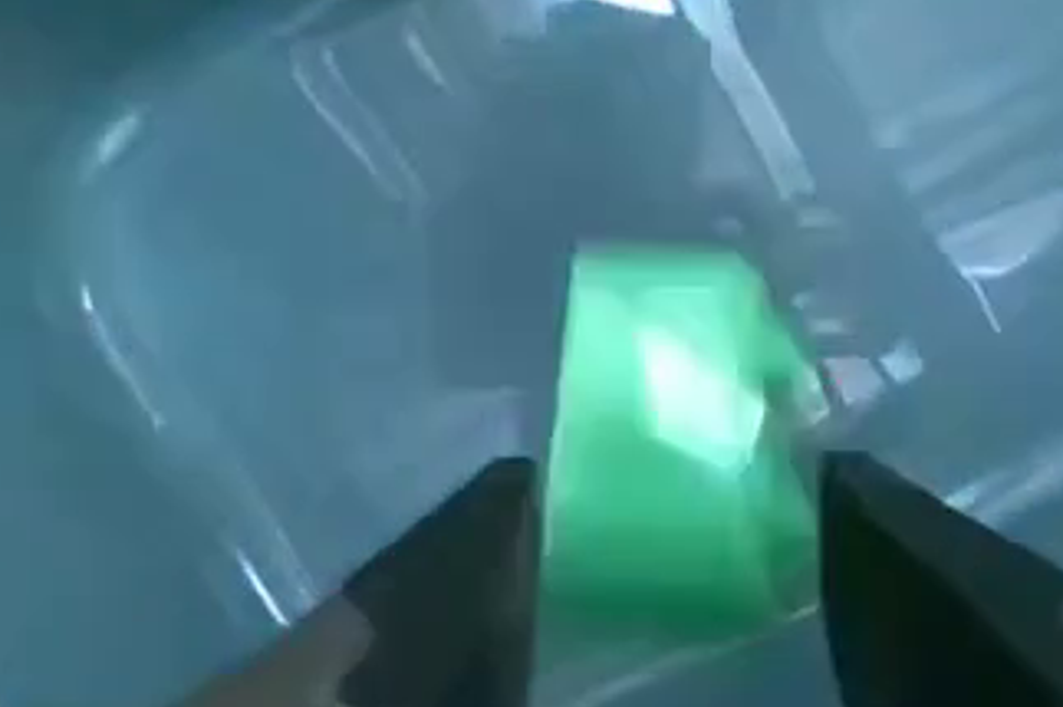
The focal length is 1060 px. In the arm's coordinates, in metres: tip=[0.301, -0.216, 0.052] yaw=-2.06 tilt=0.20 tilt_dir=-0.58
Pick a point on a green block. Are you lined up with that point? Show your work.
Green block: at (659, 481)
Where the gripper would land: (669, 503)
Offset right in the picture ≈ -0.001 m
Offset up in the picture ≈ 0.004 m
Picture right, in the arm's axes = (cos(yaw), sin(yaw)) = (cos(-2.06), sin(-2.06)) = (-0.470, -0.883)
Picture up, in the arm's axes = (-sin(yaw), cos(yaw)) = (0.883, -0.470)
Move = offset right × picture right + offset up × picture up = -0.001 × (-0.470, -0.883) + 0.004 × (0.883, -0.470) = (0.004, -0.001) m
Target = tip + move = (0.301, -0.216) + (0.004, -0.001) = (0.305, -0.217) m
Distance to move = √(0.004² + (-0.001)²) = 0.004 m
Lined up (within 0.02 m)? 0.004 < 0.02, so yes
